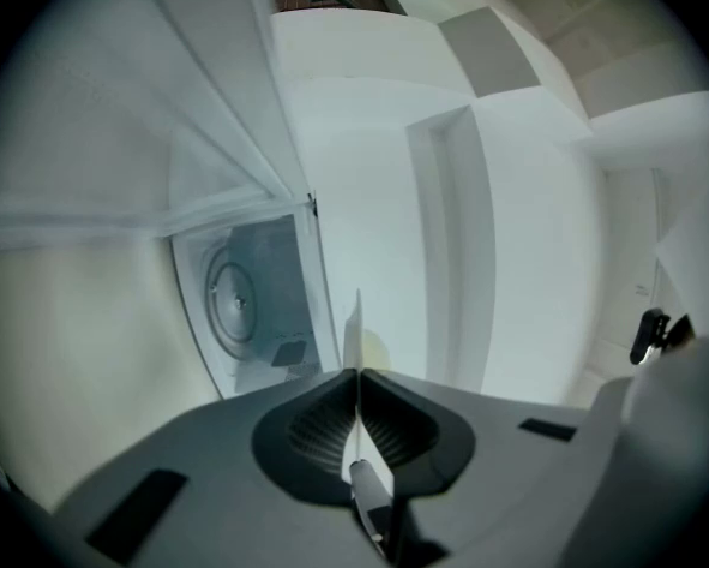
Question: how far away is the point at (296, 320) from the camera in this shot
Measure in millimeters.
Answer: The camera is 500 millimeters from the point at (296, 320).

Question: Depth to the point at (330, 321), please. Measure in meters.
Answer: I'd say 0.262 meters.

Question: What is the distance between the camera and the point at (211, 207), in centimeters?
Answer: Looks like 17.1 centimeters.

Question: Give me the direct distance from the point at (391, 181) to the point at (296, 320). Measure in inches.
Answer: It's about 19.7 inches.

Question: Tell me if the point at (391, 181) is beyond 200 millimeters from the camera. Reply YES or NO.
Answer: YES

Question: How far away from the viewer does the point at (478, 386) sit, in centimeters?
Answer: Close to 54.4 centimeters.

